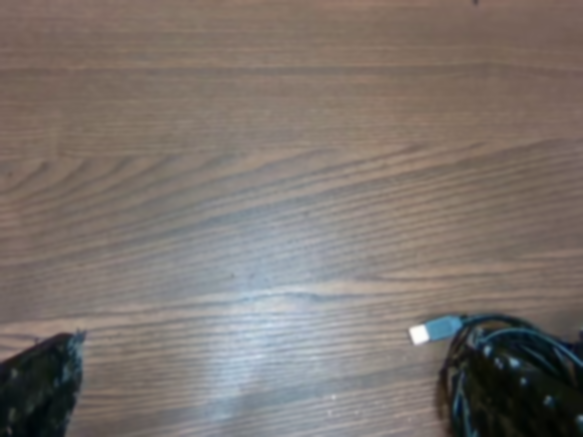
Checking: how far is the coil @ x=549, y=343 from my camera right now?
305 mm

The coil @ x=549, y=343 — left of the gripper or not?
No

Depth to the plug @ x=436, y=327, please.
318 mm

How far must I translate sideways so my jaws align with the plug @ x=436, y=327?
Right 128 mm

